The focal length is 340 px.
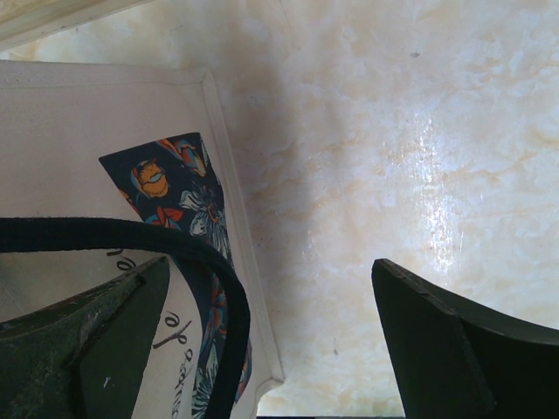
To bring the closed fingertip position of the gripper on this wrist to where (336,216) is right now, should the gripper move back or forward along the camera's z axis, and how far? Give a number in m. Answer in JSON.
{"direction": "forward", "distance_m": 0.175}

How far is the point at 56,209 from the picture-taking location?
0.477 ft

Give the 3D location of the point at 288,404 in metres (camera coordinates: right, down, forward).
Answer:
(0.011, 0.224, 0.397)

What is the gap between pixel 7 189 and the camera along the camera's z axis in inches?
5.22

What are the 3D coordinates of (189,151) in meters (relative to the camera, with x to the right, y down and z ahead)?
(-0.068, -0.046, 0.258)

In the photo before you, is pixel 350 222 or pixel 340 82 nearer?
pixel 340 82

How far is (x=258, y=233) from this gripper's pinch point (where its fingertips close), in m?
0.198

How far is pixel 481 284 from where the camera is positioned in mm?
312

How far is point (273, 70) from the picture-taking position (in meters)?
0.299

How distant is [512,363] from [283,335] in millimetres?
331

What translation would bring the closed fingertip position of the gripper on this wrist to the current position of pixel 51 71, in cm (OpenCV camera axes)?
(-11.0, -9.1, 2.1)

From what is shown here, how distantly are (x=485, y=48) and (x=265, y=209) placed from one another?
0.226 meters

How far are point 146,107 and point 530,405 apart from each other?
0.239m

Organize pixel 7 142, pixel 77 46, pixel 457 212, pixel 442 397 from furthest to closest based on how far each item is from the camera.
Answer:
pixel 77 46 → pixel 457 212 → pixel 7 142 → pixel 442 397

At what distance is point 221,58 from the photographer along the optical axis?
0.306 metres

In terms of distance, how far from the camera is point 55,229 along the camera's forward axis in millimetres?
117

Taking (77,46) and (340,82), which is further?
(77,46)

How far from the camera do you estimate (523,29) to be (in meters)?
0.254

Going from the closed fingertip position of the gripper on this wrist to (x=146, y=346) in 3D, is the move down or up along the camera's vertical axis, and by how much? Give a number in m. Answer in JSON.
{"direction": "down", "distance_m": 0.029}

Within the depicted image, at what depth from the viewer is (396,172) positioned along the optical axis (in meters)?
0.301

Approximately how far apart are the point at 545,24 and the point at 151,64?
324mm

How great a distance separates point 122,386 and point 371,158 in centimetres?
25.8

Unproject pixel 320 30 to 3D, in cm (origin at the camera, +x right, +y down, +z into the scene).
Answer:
(3.4, -15.2, 28.3)

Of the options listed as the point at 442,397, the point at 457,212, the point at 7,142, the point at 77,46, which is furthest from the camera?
the point at 77,46

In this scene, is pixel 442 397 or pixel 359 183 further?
pixel 359 183

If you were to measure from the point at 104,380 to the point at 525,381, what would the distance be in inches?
3.84

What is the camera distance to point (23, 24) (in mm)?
299
